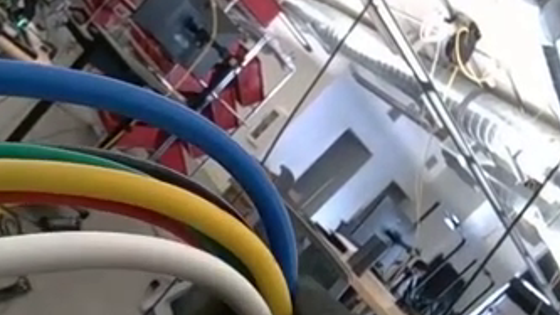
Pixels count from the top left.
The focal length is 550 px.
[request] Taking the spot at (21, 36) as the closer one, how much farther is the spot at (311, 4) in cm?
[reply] 209 cm.
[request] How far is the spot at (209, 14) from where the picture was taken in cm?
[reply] 295 cm.
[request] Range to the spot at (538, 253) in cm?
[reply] 450 cm.
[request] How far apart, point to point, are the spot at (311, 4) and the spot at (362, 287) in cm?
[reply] 257 cm.
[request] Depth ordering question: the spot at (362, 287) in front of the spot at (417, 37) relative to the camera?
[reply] Yes.
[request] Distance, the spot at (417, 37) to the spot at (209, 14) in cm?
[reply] 200 cm.
